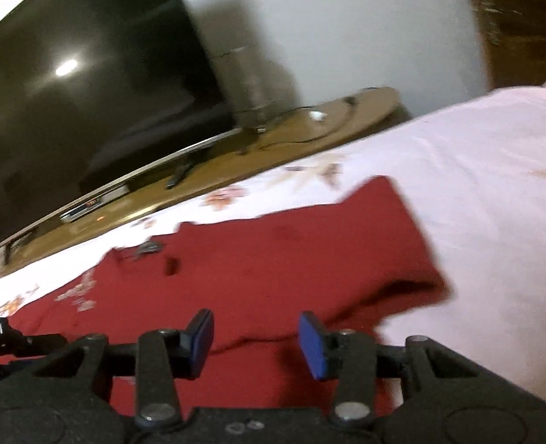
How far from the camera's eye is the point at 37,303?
0.361 metres

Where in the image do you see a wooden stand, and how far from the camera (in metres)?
(309, 126), 0.869 metres

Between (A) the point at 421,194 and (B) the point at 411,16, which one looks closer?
(A) the point at 421,194

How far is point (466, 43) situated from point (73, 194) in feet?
4.848

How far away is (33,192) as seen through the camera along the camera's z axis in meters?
0.875

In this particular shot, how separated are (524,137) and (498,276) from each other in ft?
0.843

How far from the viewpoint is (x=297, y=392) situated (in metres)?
0.164

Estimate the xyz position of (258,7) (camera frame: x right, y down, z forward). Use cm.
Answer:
(-3.7, -69.3, 89.8)

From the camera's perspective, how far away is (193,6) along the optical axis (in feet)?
2.886

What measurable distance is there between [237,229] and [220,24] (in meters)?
0.882

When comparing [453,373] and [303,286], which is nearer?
[453,373]

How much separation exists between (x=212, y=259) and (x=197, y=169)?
2.021 feet

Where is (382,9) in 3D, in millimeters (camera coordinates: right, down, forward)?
(380, -726, 906)

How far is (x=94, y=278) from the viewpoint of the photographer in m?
0.364

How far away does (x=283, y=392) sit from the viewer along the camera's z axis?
16.6cm

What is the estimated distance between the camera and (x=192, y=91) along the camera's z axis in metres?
0.793

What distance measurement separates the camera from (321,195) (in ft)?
1.170

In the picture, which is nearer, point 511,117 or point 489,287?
point 489,287
